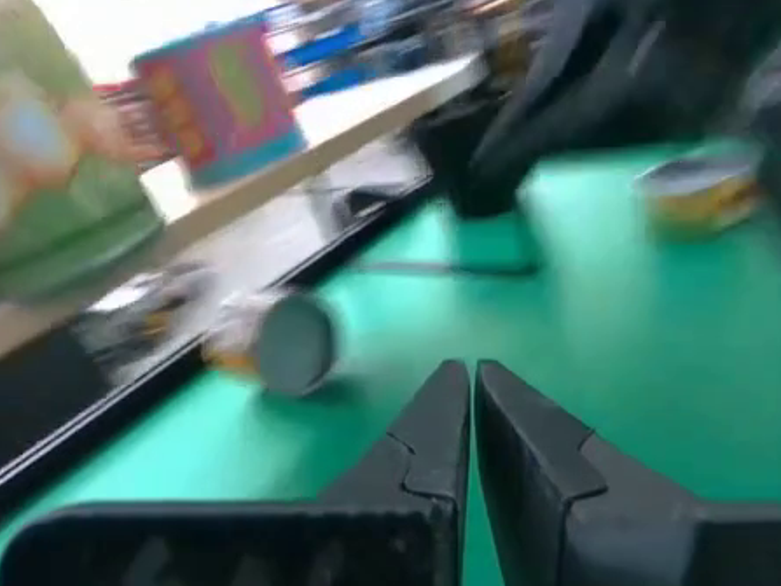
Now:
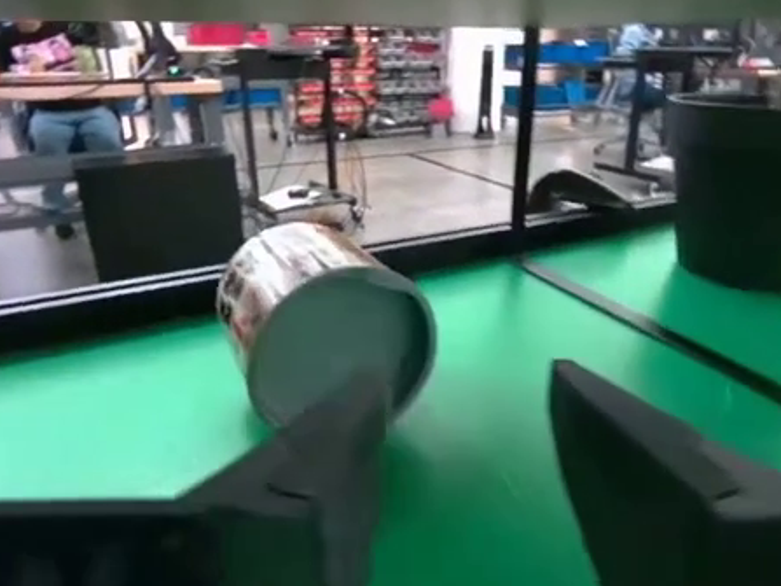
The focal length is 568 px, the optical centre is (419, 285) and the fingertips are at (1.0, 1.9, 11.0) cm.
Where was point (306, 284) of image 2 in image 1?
[268, 313]
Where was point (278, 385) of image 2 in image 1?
[280, 373]
